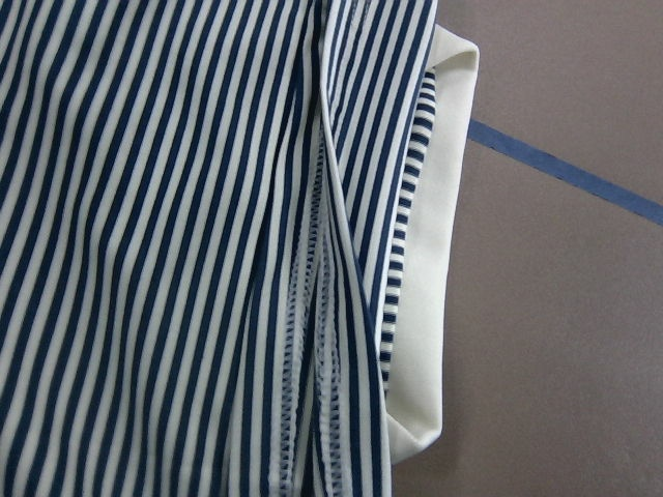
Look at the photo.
### Am I right that pixel (87, 327) is closer to the camera than pixel (421, 44), or not? True or false?
true

### How far does the camera sit from pixel (634, 161)?
about 9.2 inches

### distance from camera to pixel (311, 61)?
about 7.4 inches

